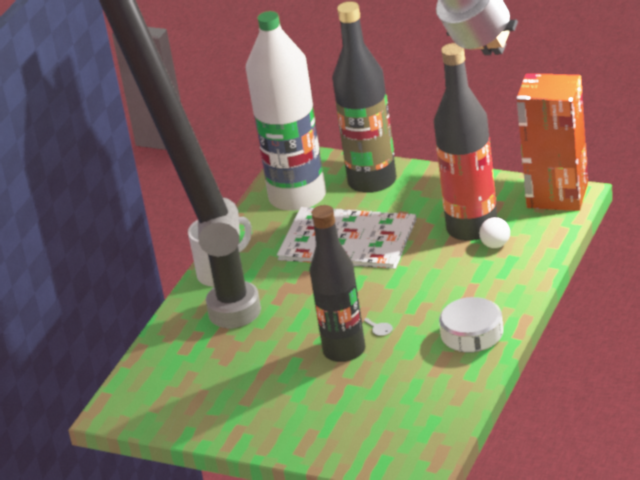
<question>How far away does the bottle at (284, 118) sit from the point where this was shot, in m? Answer in JSON.</question>
<answer>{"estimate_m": 3.17}</answer>
<question>From the viewpoint of this shot, is the book at (356, 235) under 2 m away? Answer in JSON.</question>
<answer>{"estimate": false}</answer>
<question>How far is the bottle at (284, 118) away from the book at (356, 235), in m? Answer in JSON.</question>
<answer>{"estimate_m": 0.20}</answer>
<question>how far point (591, 129) from point (293, 258)
Use m. Answer in JSON.</question>
<answer>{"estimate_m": 1.81}</answer>
<question>In this picture, how far from the camera is point (293, 258), in m? Answer in JSON.</question>
<answer>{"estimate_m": 3.16}</answer>
<question>How far apart are point (397, 143) and point (141, 72) in real space, point to point, in m? Answer in JSON.</question>
<answer>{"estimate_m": 2.11}</answer>
<question>From this vantage point, how far off is point (609, 151), in m? Answer in JSON.</question>
<answer>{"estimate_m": 4.76}</answer>
